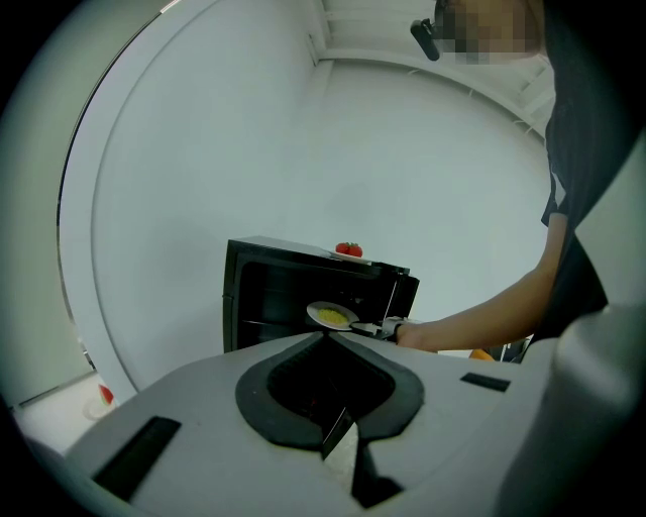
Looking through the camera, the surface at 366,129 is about 91.1 centimetres away.
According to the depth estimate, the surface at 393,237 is 97.8 centimetres from the camera.
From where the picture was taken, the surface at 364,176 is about 95.4 centimetres away.
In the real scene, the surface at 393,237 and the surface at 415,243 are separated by 16.9 centimetres, point to point.
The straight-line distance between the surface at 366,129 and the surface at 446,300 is 142.5 centimetres.
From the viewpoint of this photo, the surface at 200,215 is 50.7 centimetres away.
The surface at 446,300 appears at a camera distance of 96.9 centimetres.
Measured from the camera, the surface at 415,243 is 96.4 centimetres away.
